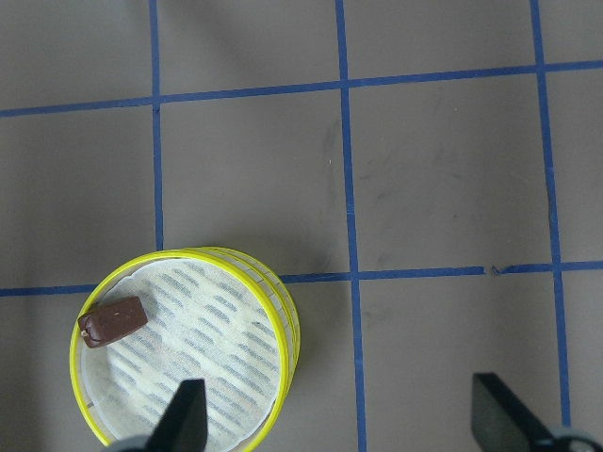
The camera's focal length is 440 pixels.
<question>Report the depth value at the spot at column 1, row 219. Answer in cm. Leave out the unit.</question>
<answer>57.8</answer>
<question>Any idea how far the spot at column 458, row 273 is from the spot at column 251, row 245? Answer in cm. Leave out the unit.</question>
<answer>25.6</answer>
<question>Please tell me the depth of the spot at column 301, row 59 as seen from the camera. Answer in cm. Leave out the unit.</question>
<answer>55.0</answer>
